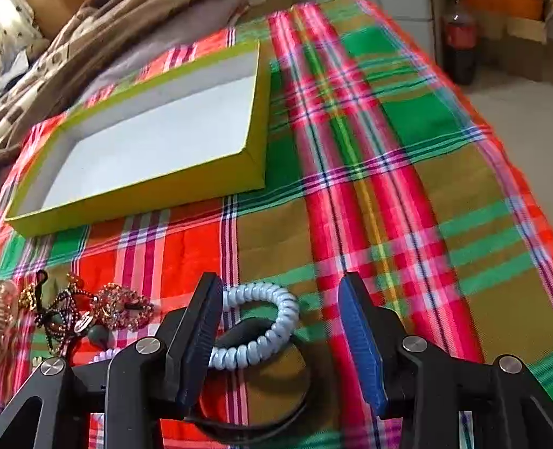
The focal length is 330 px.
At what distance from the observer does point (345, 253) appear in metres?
0.17

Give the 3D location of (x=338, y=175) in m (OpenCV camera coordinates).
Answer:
(0.037, -0.029, 0.193)

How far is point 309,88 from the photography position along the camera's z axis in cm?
25.0

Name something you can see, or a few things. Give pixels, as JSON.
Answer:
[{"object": "white coil band", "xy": [259, 328]}, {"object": "black band", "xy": [259, 422]}]

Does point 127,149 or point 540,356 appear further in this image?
point 127,149

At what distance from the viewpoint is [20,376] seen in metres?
0.19

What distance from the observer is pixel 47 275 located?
0.22 m

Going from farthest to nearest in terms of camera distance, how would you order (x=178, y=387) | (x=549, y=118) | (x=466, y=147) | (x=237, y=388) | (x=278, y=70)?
(x=549, y=118)
(x=278, y=70)
(x=466, y=147)
(x=237, y=388)
(x=178, y=387)

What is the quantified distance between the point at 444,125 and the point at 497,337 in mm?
133

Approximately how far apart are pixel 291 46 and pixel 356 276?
26.6 centimetres

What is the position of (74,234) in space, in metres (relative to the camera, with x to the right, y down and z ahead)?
(-0.176, 0.012, 0.252)

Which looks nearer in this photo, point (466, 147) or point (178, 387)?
point (178, 387)

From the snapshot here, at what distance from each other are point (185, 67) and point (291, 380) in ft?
0.94

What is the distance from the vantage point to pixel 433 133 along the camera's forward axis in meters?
0.18

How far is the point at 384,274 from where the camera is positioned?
0.15 metres

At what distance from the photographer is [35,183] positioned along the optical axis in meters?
0.30

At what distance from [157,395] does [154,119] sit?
0.29 metres

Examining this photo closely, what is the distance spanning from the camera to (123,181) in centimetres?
26.3
